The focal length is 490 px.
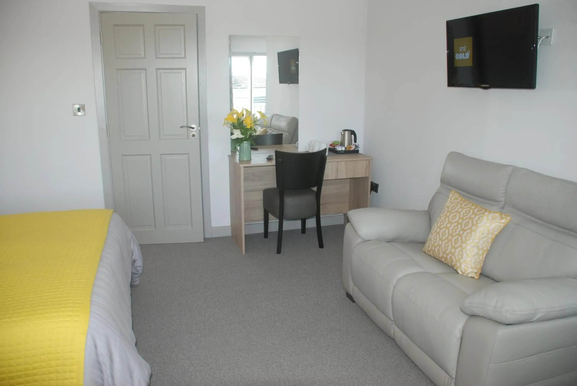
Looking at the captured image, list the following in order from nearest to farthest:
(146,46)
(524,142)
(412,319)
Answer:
(412,319)
(524,142)
(146,46)

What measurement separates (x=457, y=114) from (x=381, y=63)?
1233mm

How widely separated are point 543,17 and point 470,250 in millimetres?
1315

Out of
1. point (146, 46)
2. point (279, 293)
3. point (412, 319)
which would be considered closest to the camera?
point (412, 319)

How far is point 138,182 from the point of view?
4.24 m

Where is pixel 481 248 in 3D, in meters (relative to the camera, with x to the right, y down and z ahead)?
(1.00, 0.29, 2.52)

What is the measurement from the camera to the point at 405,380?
2.37m

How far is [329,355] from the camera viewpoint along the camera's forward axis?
2.57 m

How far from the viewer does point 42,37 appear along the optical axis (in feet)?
12.7

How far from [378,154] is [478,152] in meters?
1.44

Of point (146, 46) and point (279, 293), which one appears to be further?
point (146, 46)

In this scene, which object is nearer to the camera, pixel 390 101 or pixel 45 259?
pixel 45 259

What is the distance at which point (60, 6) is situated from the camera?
387cm

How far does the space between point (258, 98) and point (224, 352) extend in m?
2.45

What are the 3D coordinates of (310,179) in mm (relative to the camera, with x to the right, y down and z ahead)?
(182, -107, 3957)

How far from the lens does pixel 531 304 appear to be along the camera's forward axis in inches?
73.6

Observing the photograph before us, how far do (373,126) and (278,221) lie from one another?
1273mm

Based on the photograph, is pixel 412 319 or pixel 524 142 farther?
pixel 524 142

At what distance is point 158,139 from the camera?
4199mm

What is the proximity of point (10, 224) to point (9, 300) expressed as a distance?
1119 mm

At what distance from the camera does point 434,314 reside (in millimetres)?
2160

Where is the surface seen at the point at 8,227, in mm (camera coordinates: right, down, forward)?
(-1626, 202, 2822)

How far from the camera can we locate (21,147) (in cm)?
400
